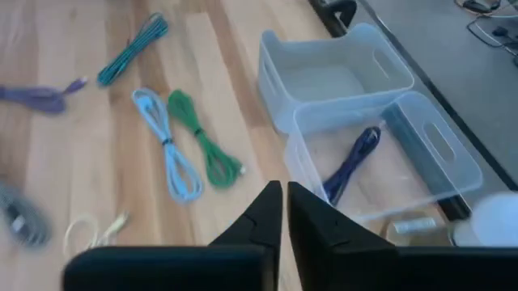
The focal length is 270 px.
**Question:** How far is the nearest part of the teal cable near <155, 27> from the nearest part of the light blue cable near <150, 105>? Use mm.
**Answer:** 35 mm

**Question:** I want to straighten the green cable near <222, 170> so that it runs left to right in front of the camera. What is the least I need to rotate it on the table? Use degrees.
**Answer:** 52 deg

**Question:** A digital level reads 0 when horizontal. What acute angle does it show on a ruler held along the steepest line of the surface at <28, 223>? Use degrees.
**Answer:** 30 deg

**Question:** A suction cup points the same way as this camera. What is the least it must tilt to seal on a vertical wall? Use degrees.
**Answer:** 58 deg

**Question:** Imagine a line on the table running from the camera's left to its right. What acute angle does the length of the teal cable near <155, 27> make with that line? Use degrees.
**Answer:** 73 deg

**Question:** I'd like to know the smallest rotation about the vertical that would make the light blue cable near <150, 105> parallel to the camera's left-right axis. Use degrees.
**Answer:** 61 deg

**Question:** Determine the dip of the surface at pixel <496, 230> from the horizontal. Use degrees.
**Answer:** 72 deg

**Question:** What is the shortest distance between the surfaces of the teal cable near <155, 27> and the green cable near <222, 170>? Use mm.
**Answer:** 78 mm

